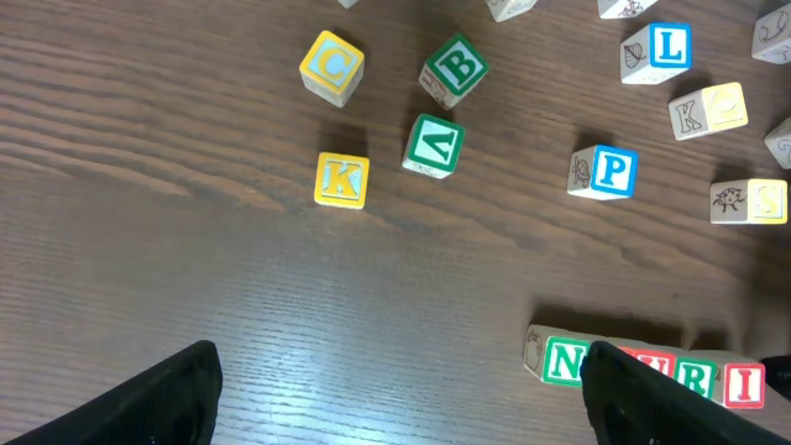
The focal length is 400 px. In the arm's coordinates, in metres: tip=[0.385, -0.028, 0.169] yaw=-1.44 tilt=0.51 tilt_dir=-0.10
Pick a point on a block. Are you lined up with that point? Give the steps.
Block: pixel (330, 68)
Spot straight below the gripper: (362, 283)
Error right in the picture ≈ -0.022 m
Error up in the picture ≈ 0.132 m
Picture right, in the arm's axes = (cos(yaw), sin(yaw)) = (cos(-1.44), sin(-1.44)) = (0.130, -0.991)
Picture up, in the arm's axes = (-sin(yaw), cos(yaw)) = (0.991, 0.130)
Move = error right × picture right + error up × picture up = -0.022 × (0.130, -0.991) + 0.132 × (0.991, 0.130) = (0.128, 0.039) m
Goal = tip + move = (0.385, -0.028) + (0.128, 0.039) = (0.513, 0.011) m
Distance to move = √(0.128² + 0.039²) = 0.134 m
Lined up (within 0.02 m)? 0.134 ≥ 0.02, so no
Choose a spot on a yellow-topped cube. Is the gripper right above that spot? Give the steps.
Yellow-topped cube: pixel (341, 172)
Spot straight below the gripper: (362, 283)
Error right in the picture ≈ -0.015 m
Error up in the picture ≈ 0.070 m
Picture right, in the arm's axes = (cos(yaw), sin(yaw)) = (cos(-1.44), sin(-1.44)) = (0.130, -0.991)
Picture up, in the arm's axes = (-sin(yaw), cos(yaw)) = (0.991, 0.130)
Move = error right × picture right + error up × picture up = -0.015 × (0.130, -0.991) + 0.070 × (0.991, 0.130) = (0.067, 0.024) m
Goal = tip + move = (0.385, -0.028) + (0.067, 0.024) = (0.452, -0.004) m
Distance to move = √(0.067² + 0.024²) = 0.071 m
Lined up (within 0.02 m)? 0.071 ≥ 0.02, so no
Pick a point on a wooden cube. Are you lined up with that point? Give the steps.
Wooden cube: pixel (454, 72)
Spot straight below the gripper: (362, 283)
Error right in the picture ≈ 0.053 m
Error up in the picture ≈ 0.133 m
Picture right, in the arm's axes = (cos(yaw), sin(yaw)) = (cos(-1.44), sin(-1.44)) = (0.130, -0.991)
Picture up, in the arm's axes = (-sin(yaw), cos(yaw)) = (0.991, 0.130)
Move = error right × picture right + error up × picture up = 0.053 × (0.130, -0.991) + 0.133 × (0.991, 0.130) = (0.139, -0.035) m
Goal = tip + move = (0.385, -0.028) + (0.139, -0.035) = (0.524, -0.063) m
Distance to move = √(0.139² + (-0.035)²) = 0.143 m
Lined up (within 0.02 m)? 0.143 ≥ 0.02, so no
